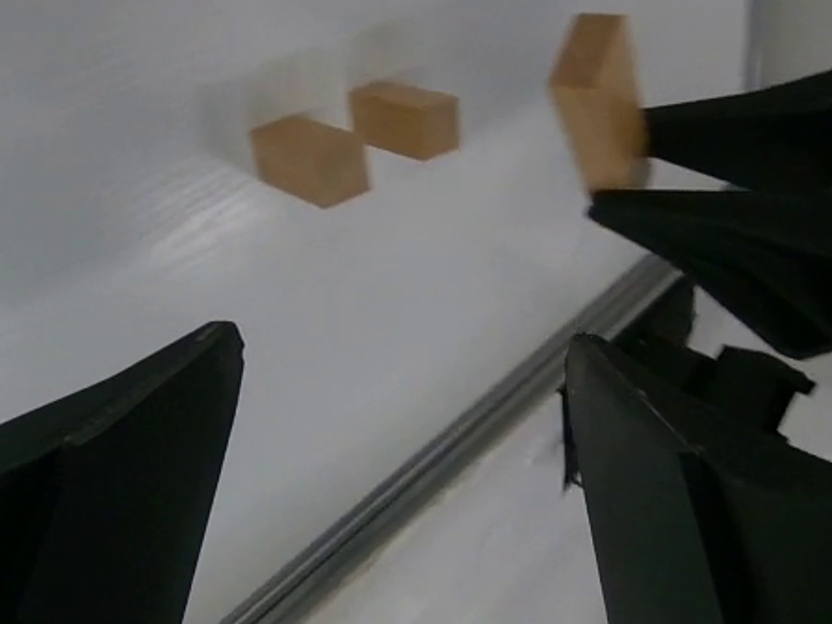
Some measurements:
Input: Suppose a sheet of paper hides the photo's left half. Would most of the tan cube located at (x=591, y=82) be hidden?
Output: no
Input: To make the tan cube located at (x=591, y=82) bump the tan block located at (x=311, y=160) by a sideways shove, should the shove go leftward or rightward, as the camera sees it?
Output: leftward
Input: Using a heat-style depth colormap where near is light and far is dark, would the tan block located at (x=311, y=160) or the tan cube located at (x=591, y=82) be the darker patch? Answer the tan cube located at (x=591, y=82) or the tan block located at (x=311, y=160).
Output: the tan block
